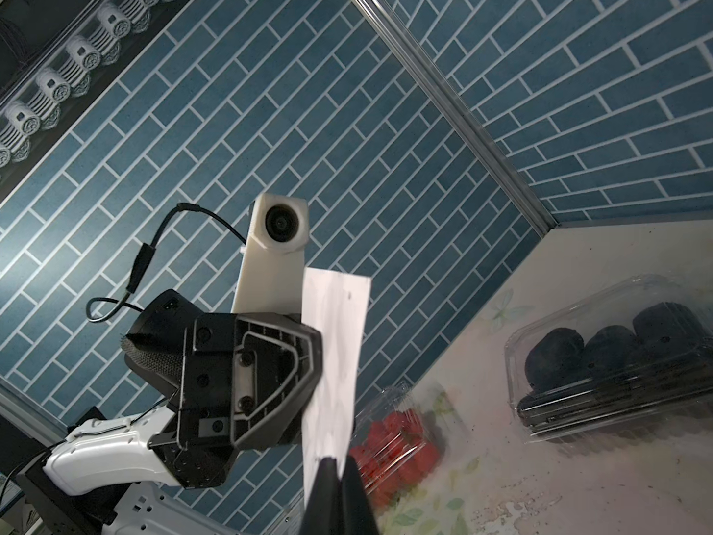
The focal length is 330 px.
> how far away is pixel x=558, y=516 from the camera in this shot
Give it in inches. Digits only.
14.4
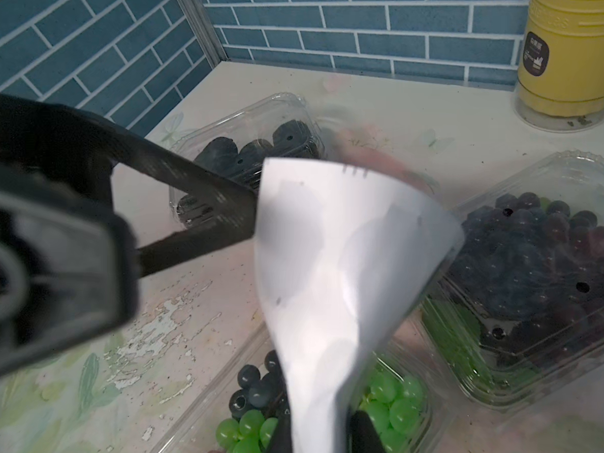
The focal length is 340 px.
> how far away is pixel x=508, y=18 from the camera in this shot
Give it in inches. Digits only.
17.9
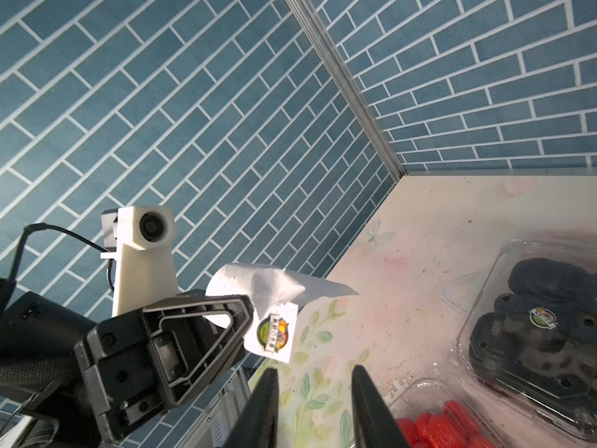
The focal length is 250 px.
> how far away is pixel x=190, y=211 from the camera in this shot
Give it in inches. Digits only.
23.2
